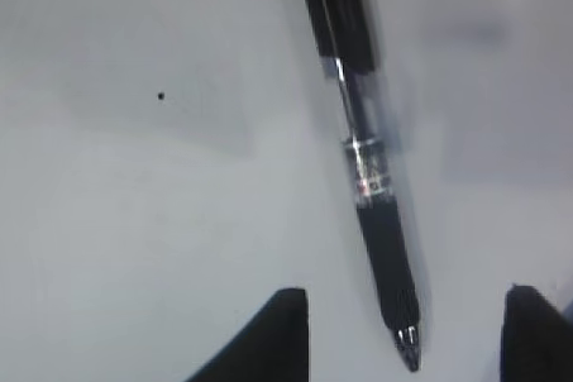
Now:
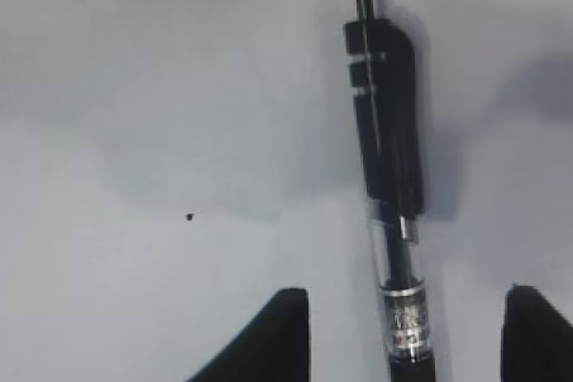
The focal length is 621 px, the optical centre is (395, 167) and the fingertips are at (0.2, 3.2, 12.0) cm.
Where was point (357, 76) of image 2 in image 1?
out of view
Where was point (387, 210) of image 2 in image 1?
[340, 67]
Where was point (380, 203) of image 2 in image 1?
[332, 60]
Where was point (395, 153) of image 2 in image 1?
[342, 13]
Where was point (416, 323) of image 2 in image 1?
[377, 171]
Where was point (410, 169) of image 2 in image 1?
[356, 26]
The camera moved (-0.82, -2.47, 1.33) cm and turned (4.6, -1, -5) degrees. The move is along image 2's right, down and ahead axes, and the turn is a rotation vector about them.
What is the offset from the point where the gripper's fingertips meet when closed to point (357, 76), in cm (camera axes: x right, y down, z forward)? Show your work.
Match in image 1: out of view, so can't triangulate
Estimated depth ≈ 14.8 cm
Right of the camera = (x − centre x) × depth ÷ focal length = (357 − 395) × 14.8 ÷ 621 = -0.9 cm
Down from the camera = (y − centre y) × depth ÷ focal length = (76 − 167) × 14.8 ÷ 621 = -2.2 cm
Offset = (right, down, depth) − fingertips = (-0.9, -2.2, 14.8) − (0.2, 3.2, 12.0) = (-1.1, -5.4, 2.8) cm
Between the fingers? no
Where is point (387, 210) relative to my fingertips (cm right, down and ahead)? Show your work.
Match in image 1: (340, 67)
Lens distortion: small
With the camera's turn undone = (340, 67) rotated by (-4.6, 1, 5) degrees = (358, 114)
Parallax in y = 114 − 210 = -96 px
Pixels from centre = 114 − 167 = -53 px
Depth = (focal length × move down − pixels from centre × move ahead) ÷ parallax = (621 × (-2.47) − (-53) × 1.33) ÷ (-96) = (-1533.87 − (-70.49)) ÷ (-96) = -1463.38 ÷ (-96) = 15.2 cm
Right of the camera = (x − centre x) × depth ÷ focal length = (387 − 395) × 15.2 ÷ 621 = -0.2 cm
Down from the camera = (y − centre y) × depth ÷ focal length = (210 − 167) × 15.2 ÷ 621 = 1.1 cm
Offset = (right, down, depth) − fingertips = (-0.2, 1.1, 15.2) − (0.2, 3.2, 12.0) = (-0.4, -2.1, 3.2) cm
Between the fingers? no
